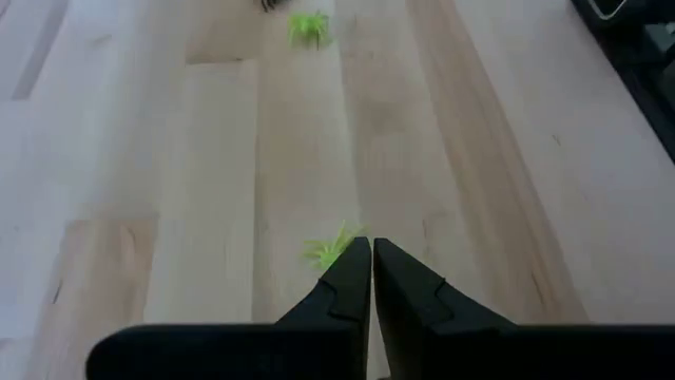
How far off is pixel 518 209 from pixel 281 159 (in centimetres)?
10.8

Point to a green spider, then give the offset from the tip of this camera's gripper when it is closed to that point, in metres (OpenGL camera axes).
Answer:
[331, 248], offset (-0.014, -0.004, -0.032)

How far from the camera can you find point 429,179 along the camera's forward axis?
0.504 ft

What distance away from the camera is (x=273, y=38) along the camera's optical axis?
201mm

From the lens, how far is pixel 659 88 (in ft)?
0.541

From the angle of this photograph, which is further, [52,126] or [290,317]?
[52,126]

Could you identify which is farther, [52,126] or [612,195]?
[52,126]

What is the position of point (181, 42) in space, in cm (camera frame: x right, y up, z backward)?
(-9.6, 9.1, -20.5)

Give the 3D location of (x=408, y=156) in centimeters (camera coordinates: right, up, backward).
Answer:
(3.2, 1.7, -16.0)

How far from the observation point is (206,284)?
138mm

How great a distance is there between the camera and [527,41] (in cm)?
18.9

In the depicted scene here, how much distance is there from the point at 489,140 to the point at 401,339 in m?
0.118

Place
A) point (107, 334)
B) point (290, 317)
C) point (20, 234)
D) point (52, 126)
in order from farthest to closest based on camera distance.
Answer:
point (52, 126) > point (20, 234) > point (107, 334) > point (290, 317)

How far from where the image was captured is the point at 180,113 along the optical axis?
180mm

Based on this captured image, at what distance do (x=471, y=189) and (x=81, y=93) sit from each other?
0.215 meters

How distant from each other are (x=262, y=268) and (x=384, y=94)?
0.347 ft

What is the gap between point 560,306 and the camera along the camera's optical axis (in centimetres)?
12.7

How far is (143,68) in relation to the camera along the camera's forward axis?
0.196 metres
